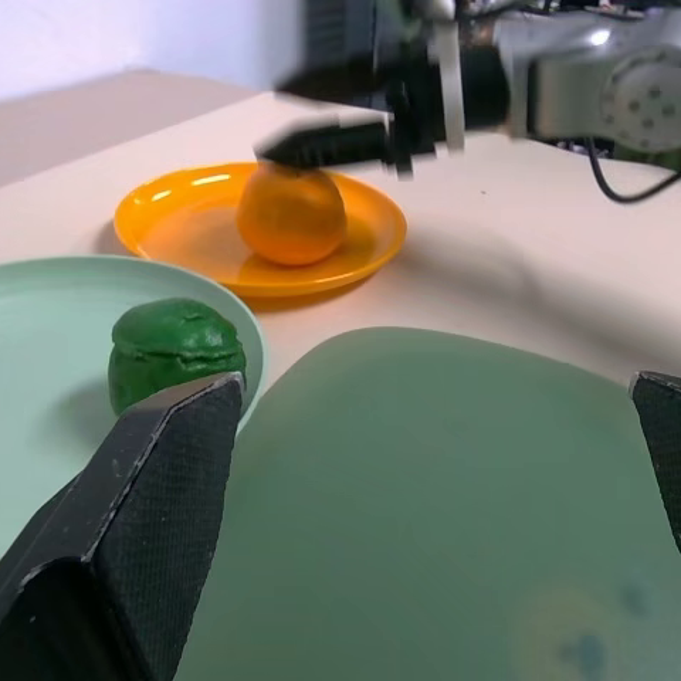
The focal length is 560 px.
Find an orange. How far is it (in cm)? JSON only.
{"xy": [291, 213], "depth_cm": 34.1}
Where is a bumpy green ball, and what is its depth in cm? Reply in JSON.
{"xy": [170, 341], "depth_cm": 21.6}
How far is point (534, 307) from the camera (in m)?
0.364
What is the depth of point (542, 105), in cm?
30.2
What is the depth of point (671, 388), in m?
0.087
